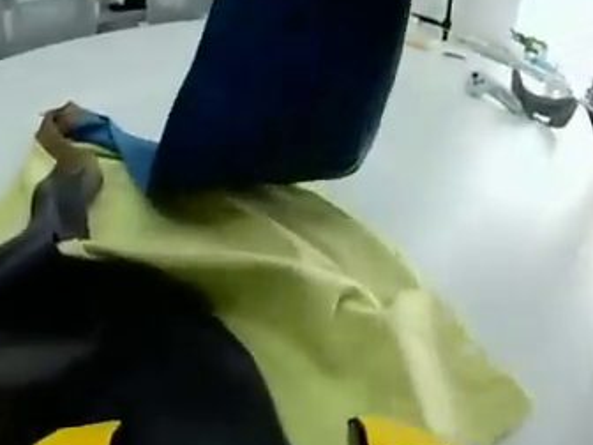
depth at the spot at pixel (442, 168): 0.345 m
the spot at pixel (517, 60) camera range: 2.743 m
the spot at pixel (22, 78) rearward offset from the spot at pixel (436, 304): 0.292 m
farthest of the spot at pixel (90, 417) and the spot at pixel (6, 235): the spot at pixel (6, 235)
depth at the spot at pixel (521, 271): 0.237 m
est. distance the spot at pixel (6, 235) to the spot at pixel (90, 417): 0.140 m
